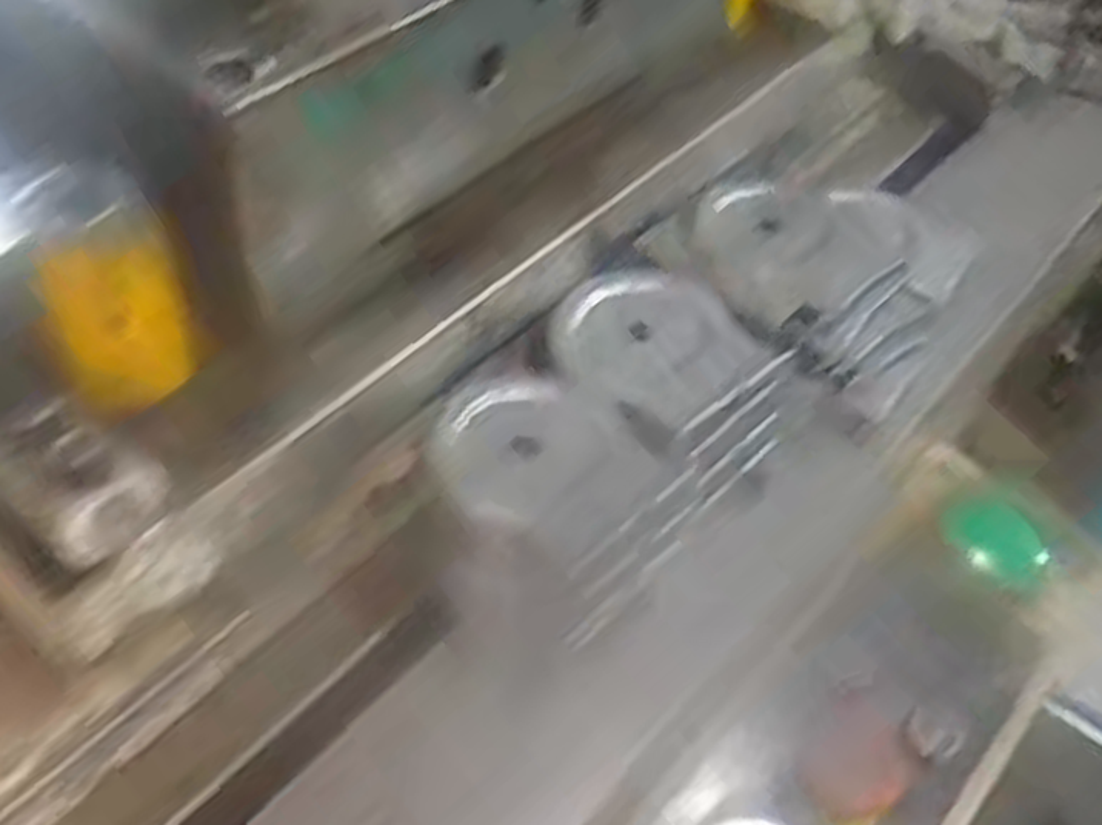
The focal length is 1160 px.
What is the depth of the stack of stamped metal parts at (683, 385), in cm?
66.8
